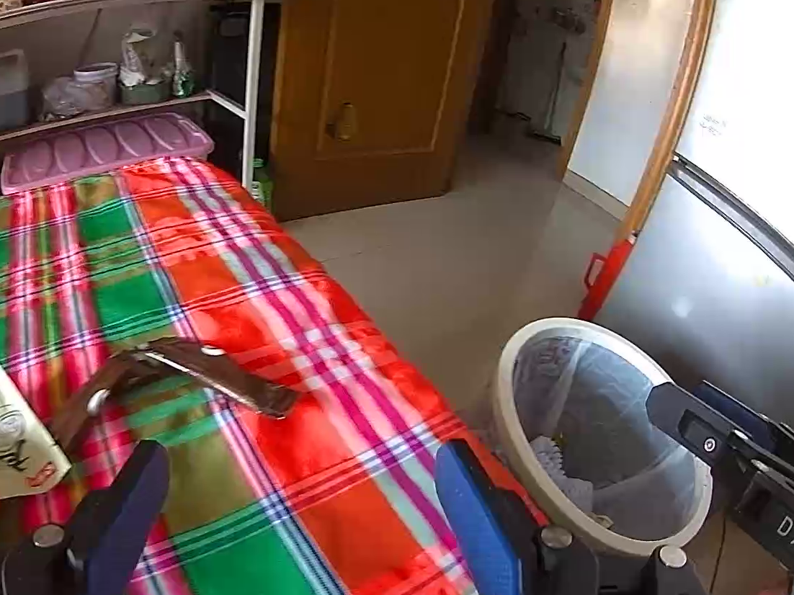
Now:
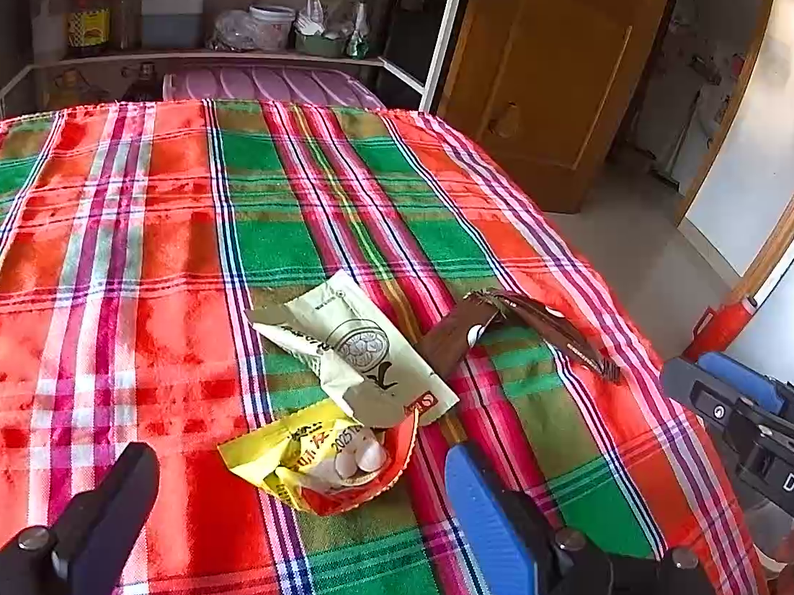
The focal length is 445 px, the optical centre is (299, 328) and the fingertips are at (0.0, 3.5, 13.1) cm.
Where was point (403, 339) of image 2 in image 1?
[35, 417]
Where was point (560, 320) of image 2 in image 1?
[216, 359]
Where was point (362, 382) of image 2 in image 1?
out of view
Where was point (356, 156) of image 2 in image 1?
[76, 231]
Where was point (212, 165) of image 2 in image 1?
out of view
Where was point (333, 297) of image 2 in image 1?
out of view
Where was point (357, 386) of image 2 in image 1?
out of view
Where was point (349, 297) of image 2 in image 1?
[1, 387]
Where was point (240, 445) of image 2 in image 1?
out of view
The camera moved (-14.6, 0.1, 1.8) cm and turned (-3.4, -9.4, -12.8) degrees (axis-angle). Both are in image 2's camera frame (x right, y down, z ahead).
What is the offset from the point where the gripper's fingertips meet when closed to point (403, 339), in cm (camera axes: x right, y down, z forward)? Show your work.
In image 1: (35, 417)
Lens distortion: too large to triangulate
Depth by eye ≈ 18.7 cm
Right of the camera = (x - centre x) * depth / focal length = (403 - 299) * 18.7 / 445 = 4.4 cm
Down from the camera = (y - centre y) * depth / focal length = (339 - 328) * 18.7 / 445 = 0.5 cm
From the fingertips = (right, down, depth) - fingertips = (4.4, 0.5, 18.7) - (0.0, 3.5, 13.1) = (4.4, -3.0, 5.6) cm
Between the fingers? no
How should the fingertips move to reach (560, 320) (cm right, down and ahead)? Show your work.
In image 1: (216, 359)
Lens distortion: too large to triangulate
Depth by eye ≈ 20.9 cm
Right of the camera ≈ 14.0 cm
Down from the camera ≈ -0.4 cm
From the fingertips = (right, down, depth) - fingertips = (14.0, -0.4, 20.9) - (0.0, 3.5, 13.1) = (14.0, -3.9, 7.8) cm
Between the fingers? no
